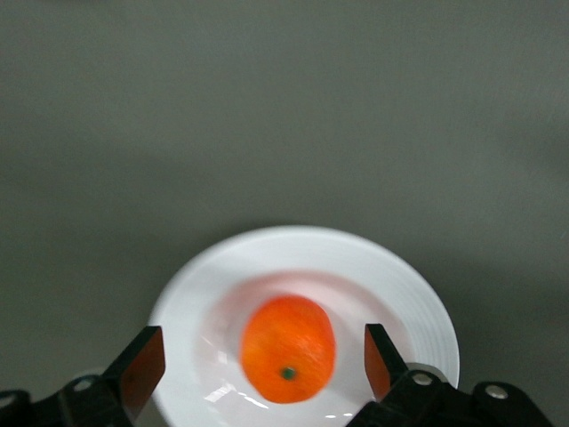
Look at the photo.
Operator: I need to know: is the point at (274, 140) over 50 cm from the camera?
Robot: no
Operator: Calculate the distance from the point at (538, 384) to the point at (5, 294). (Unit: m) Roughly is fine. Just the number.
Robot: 0.43
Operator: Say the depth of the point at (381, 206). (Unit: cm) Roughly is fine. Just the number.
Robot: 24
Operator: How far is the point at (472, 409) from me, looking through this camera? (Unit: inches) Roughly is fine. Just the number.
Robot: 4
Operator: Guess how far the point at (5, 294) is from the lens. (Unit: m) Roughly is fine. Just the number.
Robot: 0.28
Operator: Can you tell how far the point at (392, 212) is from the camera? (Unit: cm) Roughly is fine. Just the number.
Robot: 24
